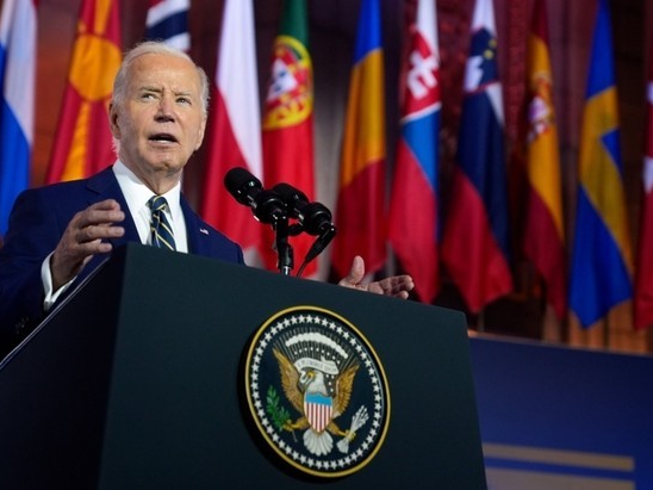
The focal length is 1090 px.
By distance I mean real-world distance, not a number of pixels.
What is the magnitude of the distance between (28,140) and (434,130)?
7.29ft

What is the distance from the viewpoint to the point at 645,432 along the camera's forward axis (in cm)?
600

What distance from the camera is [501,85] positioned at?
6.49m

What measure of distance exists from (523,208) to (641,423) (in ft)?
4.57

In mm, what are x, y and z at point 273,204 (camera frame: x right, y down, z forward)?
(-91, -70, 1864)

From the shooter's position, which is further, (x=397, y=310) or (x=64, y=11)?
(x=64, y=11)

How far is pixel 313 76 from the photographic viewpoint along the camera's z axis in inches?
257

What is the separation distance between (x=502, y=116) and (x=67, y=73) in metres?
2.43

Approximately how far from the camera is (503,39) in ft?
23.1

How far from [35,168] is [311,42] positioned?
1.91 m

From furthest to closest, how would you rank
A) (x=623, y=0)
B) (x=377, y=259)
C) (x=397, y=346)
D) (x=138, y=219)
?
1. (x=623, y=0)
2. (x=377, y=259)
3. (x=138, y=219)
4. (x=397, y=346)

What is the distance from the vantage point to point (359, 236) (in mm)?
5870

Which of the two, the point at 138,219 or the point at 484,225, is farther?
the point at 484,225

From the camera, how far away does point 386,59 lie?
266 inches

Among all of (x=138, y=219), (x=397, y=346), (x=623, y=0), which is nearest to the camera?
(x=397, y=346)

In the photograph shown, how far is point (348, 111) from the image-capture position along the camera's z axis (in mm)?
6144

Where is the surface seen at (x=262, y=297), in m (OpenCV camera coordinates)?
(-0.09, 0.07, 1.46)

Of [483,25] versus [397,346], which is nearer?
[397,346]

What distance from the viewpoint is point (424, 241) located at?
5.93 metres

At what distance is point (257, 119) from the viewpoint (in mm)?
5685

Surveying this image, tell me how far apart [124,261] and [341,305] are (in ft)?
1.07

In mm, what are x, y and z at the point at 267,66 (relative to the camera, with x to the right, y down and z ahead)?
(-348, -1053, 6400)

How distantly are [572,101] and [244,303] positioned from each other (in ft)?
19.6
